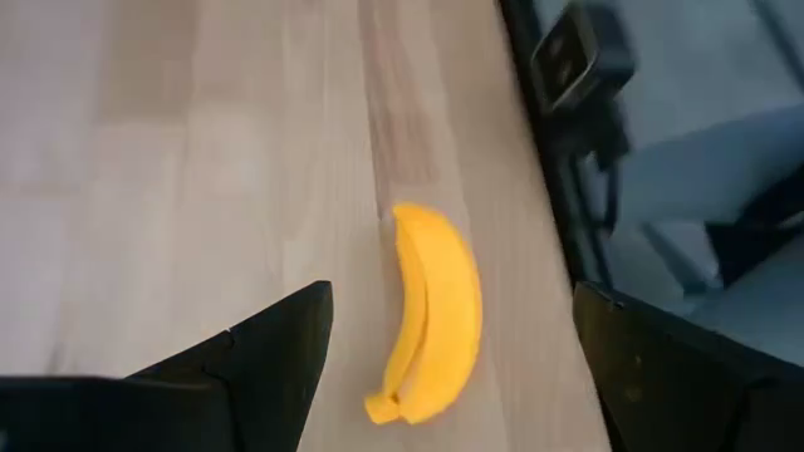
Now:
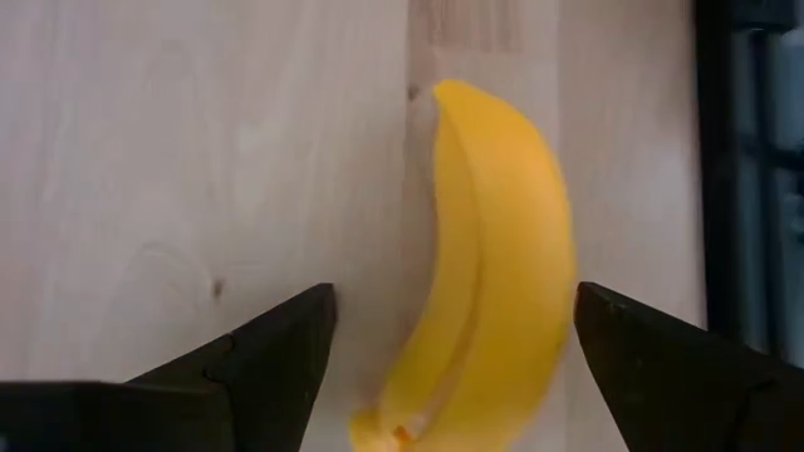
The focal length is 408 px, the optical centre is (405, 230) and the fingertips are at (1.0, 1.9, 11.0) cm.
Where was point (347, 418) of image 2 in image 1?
[364, 398]
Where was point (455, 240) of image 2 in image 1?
[416, 291]
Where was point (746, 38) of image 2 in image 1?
[566, 165]
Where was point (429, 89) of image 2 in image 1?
[389, 210]
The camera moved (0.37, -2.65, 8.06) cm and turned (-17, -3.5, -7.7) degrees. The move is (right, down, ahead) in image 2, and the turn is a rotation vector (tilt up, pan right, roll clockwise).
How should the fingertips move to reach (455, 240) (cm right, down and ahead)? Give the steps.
In image 1: (416, 291)
Lens distortion: small
Corrected for the turn = (416, 291) rotated by (17, 3.5, 7.7) degrees = (441, 172)
Shift in y = 172 - 240 = -68 px
Pixels from centre = 172 - 230 = -58 px
Depth = (focal length * move down - pixels from centre * move ahead) / shift = (408 * (-2.65) - (-58) * 8.06) / (-68) = (-1081.2 - (-467.48)) / (-68) = -613.72 / (-68) = 9.0 cm
Right of the camera = (x - centre x) * depth / focal length = (455 - 405) * 9.0 / 408 = 1.1 cm
Down from the camera = (y - centre y) * depth / focal length = (240 - 230) * 9.0 / 408 = 0.2 cm
Offset = (right, down, depth) - fingertips = (1.1, 0.2, 9.0) - (1.0, 1.9, 11.0) = (0.1, -1.7, -2.0) cm
Would the fingertips close on that exact spot? no
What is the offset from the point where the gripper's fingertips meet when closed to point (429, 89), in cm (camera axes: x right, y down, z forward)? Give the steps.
In image 1: (389, 210)
Lens distortion: small
Corrected for the turn = (389, 210) rotated by (17, 3.5, 7.7) degrees = (425, 83)
Shift in y = 83 - 89 = -6 px, too small to triangulate
Depth by eye ~ 11.6 cm
Right of the camera = (x - centre x) * depth / focal length = (429 - 405) * 11.6 / 408 = 0.7 cm
Down from the camera = (y - centre y) * depth / focal length = (89 - 230) * 11.6 / 408 = -4.0 cm
Offset = (right, down, depth) - fingertips = (0.7, -4.0, 11.6) - (1.0, 1.9, 11.0) = (-0.3, -5.9, 0.6) cm
Would the fingertips close on that exact spot? no
